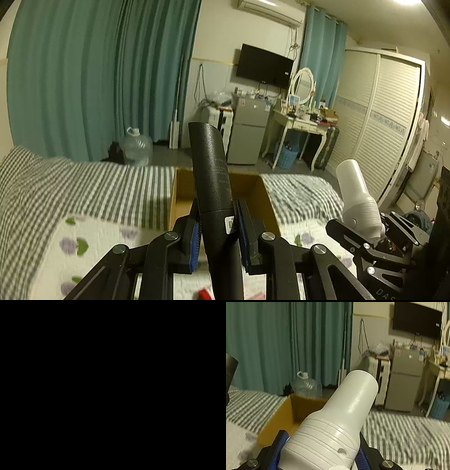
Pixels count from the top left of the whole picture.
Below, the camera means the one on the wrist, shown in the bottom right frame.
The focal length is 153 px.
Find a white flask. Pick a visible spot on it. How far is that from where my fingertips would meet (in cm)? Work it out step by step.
Where the fingertips would meet: at (321, 436), depth ≈ 12.9 cm
White flask: at (338, 426), depth ≈ 9.1 cm
Ahead = object depth - fingertip depth = 9.1 - 12.9 = -3.8 cm
Right of the fingertips ≈ 1.0 cm
Down from the fingertips ≈ -1.7 cm
Distance = √(ahead² + right² + down²) = √((-3.8)² + 1.0² + (-1.7)²) = 4.3 cm
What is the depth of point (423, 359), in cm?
146.8
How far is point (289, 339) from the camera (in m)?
2.20
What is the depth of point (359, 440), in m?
0.10
